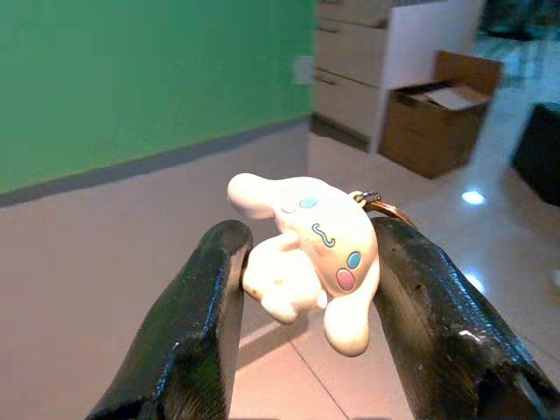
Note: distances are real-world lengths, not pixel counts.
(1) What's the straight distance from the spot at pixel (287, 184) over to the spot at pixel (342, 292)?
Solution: approximately 3.6 cm
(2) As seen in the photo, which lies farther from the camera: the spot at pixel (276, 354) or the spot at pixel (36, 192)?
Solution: the spot at pixel (276, 354)
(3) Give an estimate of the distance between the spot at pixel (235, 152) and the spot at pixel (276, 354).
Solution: approximately 59.0 cm
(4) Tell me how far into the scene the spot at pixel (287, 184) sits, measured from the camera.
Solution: approximately 10.4 cm
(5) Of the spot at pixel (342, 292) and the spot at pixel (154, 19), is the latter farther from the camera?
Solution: yes
